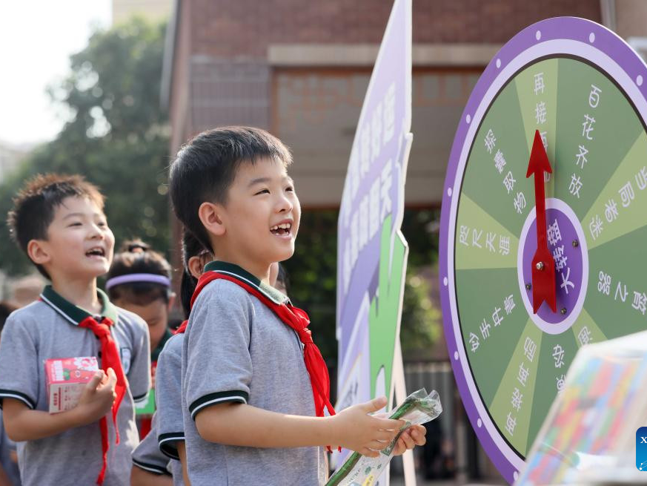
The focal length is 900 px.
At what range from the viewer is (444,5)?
7.57 m

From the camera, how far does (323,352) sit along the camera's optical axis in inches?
456

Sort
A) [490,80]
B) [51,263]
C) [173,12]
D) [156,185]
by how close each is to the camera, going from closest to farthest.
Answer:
[490,80], [51,263], [173,12], [156,185]

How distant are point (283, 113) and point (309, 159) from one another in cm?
268

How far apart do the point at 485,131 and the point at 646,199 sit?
671 millimetres

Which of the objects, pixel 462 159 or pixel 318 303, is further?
pixel 318 303

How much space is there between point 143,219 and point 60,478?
1699 centimetres

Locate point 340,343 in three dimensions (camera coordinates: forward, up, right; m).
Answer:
(3.50, -0.39, 0.07)

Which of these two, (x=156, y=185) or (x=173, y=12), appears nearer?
(x=173, y=12)

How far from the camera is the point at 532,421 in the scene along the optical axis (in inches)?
74.5

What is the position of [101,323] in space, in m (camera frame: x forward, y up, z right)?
(2.84, -0.25, -0.70)

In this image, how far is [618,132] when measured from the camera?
163 centimetres

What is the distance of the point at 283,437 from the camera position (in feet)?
5.50

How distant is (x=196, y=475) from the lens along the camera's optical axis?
5.92 ft

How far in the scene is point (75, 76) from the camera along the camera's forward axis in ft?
73.8

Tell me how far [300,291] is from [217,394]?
395 inches

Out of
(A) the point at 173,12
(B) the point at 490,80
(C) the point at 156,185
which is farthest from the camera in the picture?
(C) the point at 156,185

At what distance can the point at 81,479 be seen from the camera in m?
2.67

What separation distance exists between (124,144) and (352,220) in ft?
59.8

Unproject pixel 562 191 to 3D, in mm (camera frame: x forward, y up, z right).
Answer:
(1795, 103, 481)

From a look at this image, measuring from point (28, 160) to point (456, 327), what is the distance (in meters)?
21.4

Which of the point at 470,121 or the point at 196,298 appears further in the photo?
the point at 470,121

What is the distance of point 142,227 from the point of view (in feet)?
62.8
